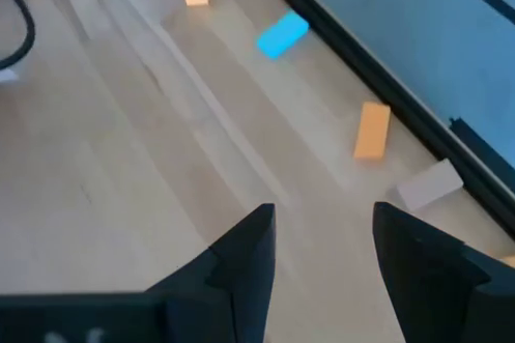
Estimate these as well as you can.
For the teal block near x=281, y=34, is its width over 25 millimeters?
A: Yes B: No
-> A
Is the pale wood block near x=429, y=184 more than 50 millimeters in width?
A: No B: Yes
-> A
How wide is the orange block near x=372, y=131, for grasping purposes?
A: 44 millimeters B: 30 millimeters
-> B
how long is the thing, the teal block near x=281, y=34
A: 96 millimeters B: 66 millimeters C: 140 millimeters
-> B
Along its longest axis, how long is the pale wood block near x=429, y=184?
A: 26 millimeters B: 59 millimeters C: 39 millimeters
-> B
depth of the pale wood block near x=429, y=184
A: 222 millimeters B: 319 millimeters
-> B
